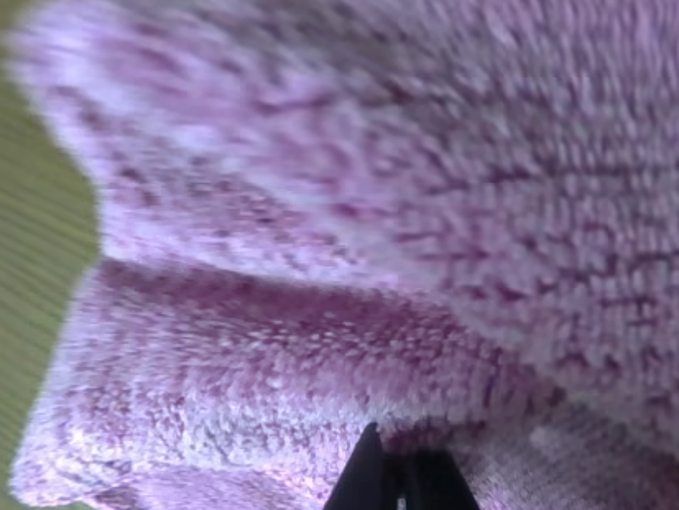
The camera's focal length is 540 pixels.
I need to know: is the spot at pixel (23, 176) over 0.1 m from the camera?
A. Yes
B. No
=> A.
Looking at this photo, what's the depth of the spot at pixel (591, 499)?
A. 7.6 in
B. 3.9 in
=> B.
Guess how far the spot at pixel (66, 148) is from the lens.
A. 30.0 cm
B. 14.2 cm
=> B.
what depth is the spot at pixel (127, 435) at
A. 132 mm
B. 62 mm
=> A.
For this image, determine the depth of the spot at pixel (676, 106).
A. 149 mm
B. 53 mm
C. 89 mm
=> C.
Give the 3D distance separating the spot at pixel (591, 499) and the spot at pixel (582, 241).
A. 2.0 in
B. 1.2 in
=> A.
